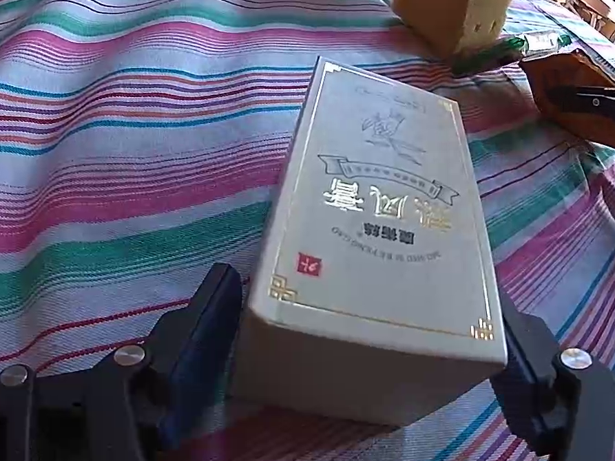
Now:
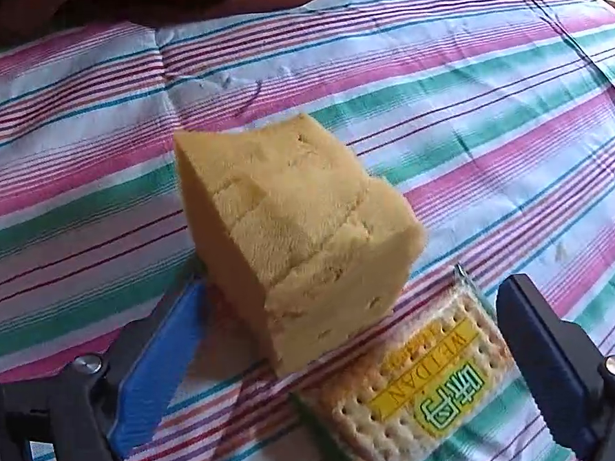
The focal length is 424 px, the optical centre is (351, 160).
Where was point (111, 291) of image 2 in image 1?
[351, 18]
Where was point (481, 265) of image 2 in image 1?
hidden
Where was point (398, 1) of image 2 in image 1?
out of view
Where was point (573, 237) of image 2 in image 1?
hidden
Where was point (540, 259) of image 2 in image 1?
hidden
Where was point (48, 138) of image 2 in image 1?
out of view
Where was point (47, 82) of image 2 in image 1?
out of view
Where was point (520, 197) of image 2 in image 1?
hidden
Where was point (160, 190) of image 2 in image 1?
out of view
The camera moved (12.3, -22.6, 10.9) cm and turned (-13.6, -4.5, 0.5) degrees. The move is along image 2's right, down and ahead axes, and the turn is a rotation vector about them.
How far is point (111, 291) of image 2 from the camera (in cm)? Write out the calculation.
In image 1: (351, 18)
Lens distortion: too large to triangulate
Depth by eye ≈ 15.4 cm
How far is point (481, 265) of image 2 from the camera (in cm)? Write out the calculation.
In image 1: hidden, so can't triangulate
Depth by eye ≈ 21.2 cm
